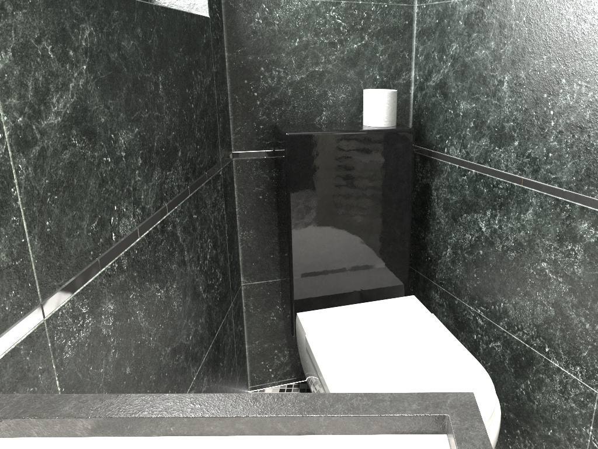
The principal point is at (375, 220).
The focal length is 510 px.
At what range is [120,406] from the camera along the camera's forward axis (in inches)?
23.1

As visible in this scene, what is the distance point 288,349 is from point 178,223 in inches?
42.9

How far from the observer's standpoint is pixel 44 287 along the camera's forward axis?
2.54 feet

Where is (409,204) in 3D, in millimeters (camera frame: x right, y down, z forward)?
(131, -62, 1994)

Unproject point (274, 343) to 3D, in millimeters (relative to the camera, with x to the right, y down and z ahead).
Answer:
(-447, 540, 2245)

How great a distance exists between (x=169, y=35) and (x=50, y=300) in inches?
30.2

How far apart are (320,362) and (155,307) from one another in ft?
1.84

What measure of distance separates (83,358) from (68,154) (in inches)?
13.9

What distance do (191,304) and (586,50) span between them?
1296 millimetres

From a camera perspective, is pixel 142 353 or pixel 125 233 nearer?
pixel 125 233

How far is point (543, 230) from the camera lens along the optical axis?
1575 millimetres

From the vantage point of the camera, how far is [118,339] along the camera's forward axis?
1017mm

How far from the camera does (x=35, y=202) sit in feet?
2.47

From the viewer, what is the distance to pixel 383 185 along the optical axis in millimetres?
1932

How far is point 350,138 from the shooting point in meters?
1.83

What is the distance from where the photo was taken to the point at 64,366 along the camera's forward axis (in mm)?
830

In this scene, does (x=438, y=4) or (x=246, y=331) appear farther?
(x=246, y=331)

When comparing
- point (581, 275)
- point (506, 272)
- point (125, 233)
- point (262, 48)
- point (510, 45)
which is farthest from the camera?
point (262, 48)

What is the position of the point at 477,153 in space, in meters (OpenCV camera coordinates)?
(0.36, -0.24, 1.80)

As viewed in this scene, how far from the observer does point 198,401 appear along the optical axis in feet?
1.97

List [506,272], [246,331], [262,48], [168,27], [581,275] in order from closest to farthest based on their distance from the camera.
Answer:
1. [168,27]
2. [581,275]
3. [506,272]
4. [262,48]
5. [246,331]

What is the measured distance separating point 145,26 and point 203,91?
44 cm

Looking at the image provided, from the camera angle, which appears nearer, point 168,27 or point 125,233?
point 125,233
